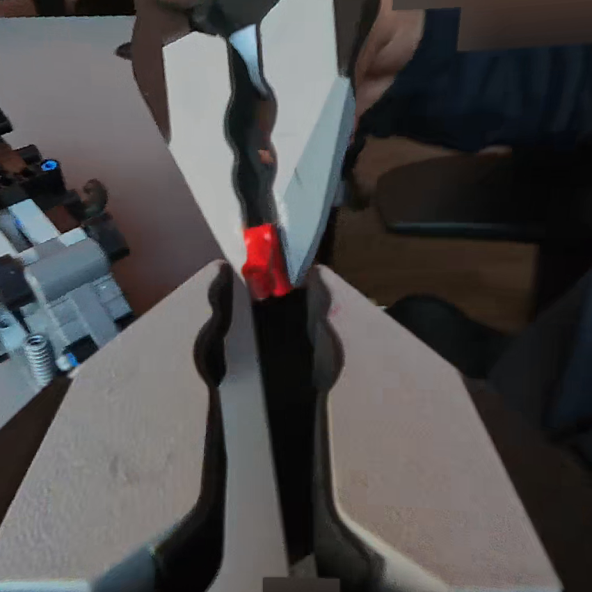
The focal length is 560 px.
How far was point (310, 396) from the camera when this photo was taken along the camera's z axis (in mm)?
254

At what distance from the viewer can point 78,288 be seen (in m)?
0.17

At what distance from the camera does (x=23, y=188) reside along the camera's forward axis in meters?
0.20

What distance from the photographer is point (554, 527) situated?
7.0 centimetres

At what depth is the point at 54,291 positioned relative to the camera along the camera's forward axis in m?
0.16

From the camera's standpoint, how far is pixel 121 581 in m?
0.06

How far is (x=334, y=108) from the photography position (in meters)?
0.17

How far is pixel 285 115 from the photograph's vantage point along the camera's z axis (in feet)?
0.57
